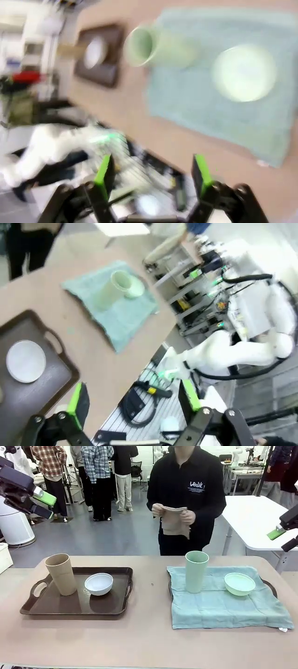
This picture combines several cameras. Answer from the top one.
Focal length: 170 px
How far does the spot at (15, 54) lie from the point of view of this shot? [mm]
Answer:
Close to 2751 mm.
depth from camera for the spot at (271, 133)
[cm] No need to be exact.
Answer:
Maybe 30 cm.
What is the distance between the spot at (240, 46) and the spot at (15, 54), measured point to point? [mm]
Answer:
Straight line: 4264 mm.
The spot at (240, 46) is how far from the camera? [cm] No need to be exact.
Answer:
It's roughly 33 cm from the lens.
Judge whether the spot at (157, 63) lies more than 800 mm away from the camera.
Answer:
Nope.
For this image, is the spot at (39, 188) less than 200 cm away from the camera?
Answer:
Yep.
